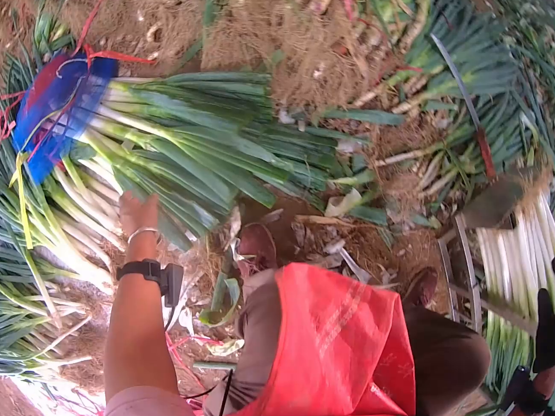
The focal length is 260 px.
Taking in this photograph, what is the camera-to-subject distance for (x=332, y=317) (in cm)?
27.5

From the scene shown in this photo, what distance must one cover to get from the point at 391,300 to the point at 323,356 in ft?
0.405

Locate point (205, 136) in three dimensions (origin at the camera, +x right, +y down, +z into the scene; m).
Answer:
(-0.163, -0.168, 0.576)

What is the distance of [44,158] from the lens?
528 mm

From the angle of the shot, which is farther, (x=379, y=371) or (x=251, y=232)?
(x=251, y=232)

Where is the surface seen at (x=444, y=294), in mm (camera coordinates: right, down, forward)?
(601, 287, 749)

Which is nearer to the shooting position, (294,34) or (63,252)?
(294,34)

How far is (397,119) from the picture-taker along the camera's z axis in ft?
2.169

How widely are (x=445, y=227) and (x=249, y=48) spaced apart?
763 millimetres

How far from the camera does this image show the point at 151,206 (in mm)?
433

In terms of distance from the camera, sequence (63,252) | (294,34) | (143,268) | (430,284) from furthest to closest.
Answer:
(430,284) > (63,252) > (294,34) > (143,268)

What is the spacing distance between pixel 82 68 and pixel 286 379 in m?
0.837

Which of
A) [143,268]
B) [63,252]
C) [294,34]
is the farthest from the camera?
[63,252]

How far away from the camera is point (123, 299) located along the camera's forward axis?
0.272m

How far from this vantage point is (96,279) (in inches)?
24.45

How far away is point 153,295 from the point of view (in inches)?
12.47

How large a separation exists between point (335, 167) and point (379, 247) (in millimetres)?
266

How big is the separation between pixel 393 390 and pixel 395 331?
0.373 feet

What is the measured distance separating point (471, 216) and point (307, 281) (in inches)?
31.54

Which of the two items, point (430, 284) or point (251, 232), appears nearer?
point (251, 232)

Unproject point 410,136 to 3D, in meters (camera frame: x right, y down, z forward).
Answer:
(0.393, -0.206, 0.673)

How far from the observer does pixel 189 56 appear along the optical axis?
25.73 inches

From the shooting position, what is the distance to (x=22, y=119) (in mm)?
446
